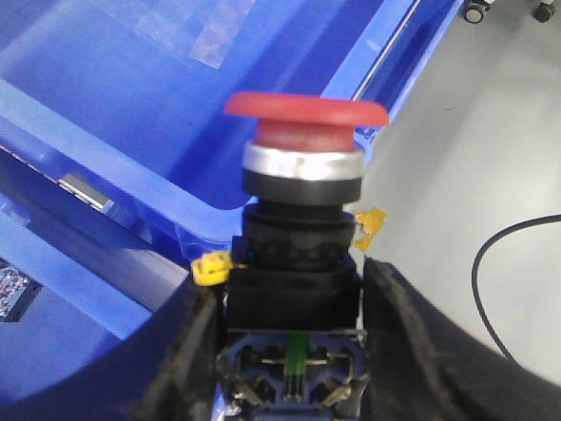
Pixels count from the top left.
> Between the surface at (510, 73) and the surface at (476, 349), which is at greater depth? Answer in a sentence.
That would be the surface at (510, 73).
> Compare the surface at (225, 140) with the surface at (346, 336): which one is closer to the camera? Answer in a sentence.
The surface at (346, 336) is nearer the lens.
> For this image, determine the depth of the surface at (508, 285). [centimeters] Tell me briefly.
127 cm.
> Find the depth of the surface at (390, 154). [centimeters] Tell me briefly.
About 137 cm from the camera.
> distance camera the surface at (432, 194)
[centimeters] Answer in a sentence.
I'd estimate 134 cm.
